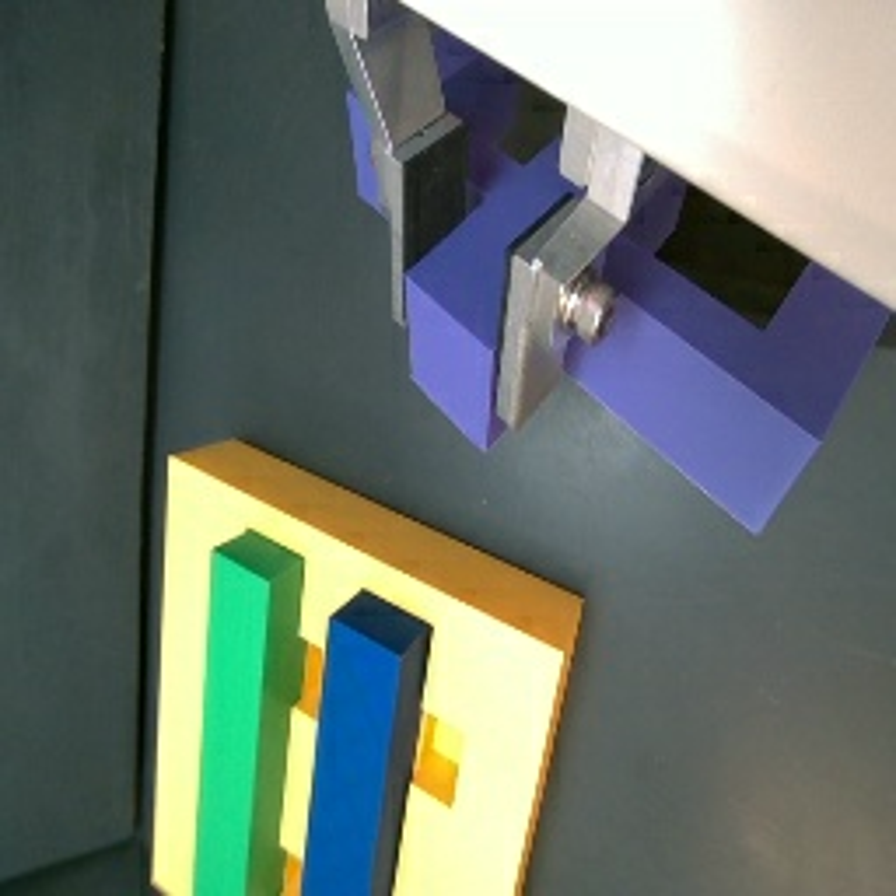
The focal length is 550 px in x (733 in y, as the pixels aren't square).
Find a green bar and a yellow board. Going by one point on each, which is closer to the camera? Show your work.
Green bar: at (253, 659), depth ~ 26.6 cm
Yellow board: at (502, 635), depth ~ 24.0 cm
Comparison: 24.0 < 26.6
Answer: yellow board
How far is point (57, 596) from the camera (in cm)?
38.3
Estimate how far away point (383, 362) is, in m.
0.31
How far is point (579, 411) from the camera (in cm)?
26.8
